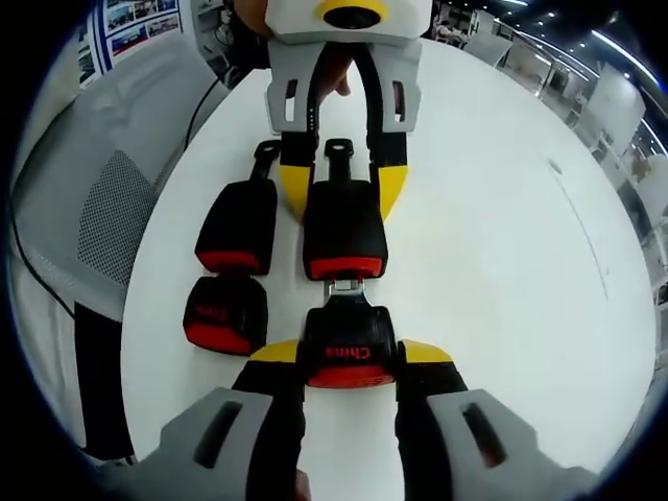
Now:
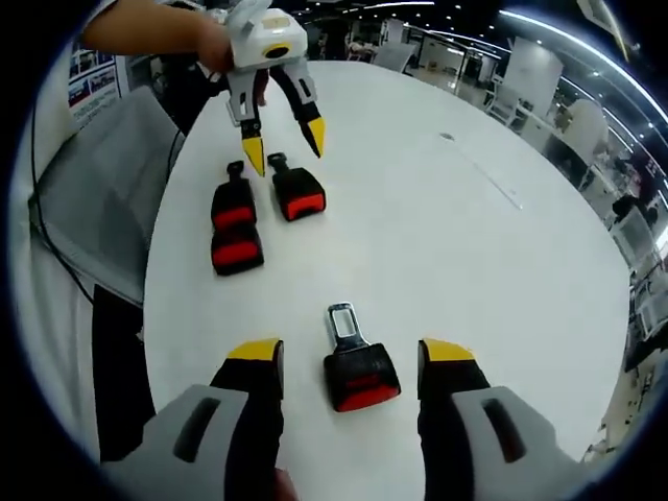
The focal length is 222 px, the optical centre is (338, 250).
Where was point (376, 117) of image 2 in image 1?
[482, 115]
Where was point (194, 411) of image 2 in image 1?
on the gripper
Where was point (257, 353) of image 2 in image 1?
on the gripper
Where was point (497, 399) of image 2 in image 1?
on the gripper
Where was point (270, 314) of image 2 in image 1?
hidden
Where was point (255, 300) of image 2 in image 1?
hidden
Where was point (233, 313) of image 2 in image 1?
hidden
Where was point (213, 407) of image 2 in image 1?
on the gripper
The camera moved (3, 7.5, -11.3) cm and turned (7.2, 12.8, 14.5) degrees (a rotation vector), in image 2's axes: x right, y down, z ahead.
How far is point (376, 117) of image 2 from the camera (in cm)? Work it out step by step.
Same point in image 1: (482, 115)
Lens distortion: too large to triangulate
Depth ≈ 46.0 cm
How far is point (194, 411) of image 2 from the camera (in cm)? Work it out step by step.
Same point in image 1: it moves with the camera, so can't triangulate
Depth ≈ 4.3 cm
